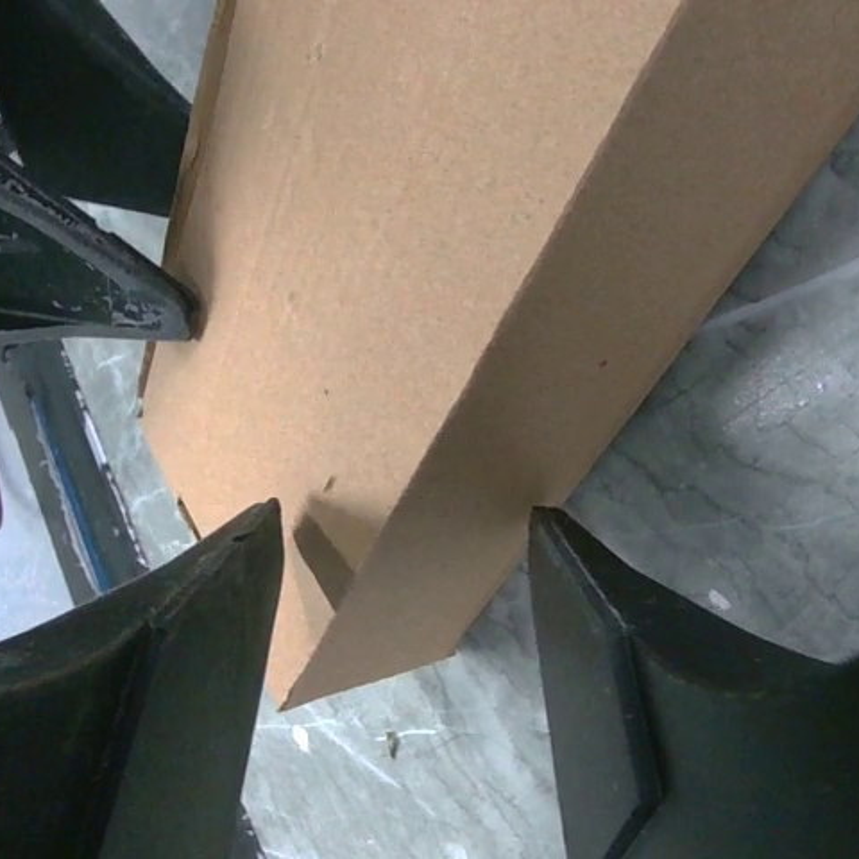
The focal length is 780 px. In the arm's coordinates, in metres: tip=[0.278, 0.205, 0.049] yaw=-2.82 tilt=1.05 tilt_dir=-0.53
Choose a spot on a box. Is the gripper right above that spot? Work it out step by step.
Box: at (493, 178)
Spot straight below the gripper: (406, 523)
Offset right in the picture ~ 0.037 m
Offset up in the picture ~ 0.058 m
Picture right, in the arm's axes = (cos(yaw), sin(yaw)) = (cos(-2.82), sin(-2.82)) = (-0.949, -0.316)
Picture up, in the arm's axes = (-sin(yaw), cos(yaw)) = (0.316, -0.949)
Move = offset right * picture right + offset up * picture up = 0.037 * (-0.949, -0.316) + 0.058 * (0.316, -0.949) = (-0.017, -0.067) m
Target = tip + move = (0.278, 0.205) + (-0.017, -0.067) = (0.261, 0.138) m
Length of the move = sqrt((-0.017)**2 + (-0.067)**2) = 0.069 m
Lined up (within 0.02 m)? 0.069 >= 0.02, so no
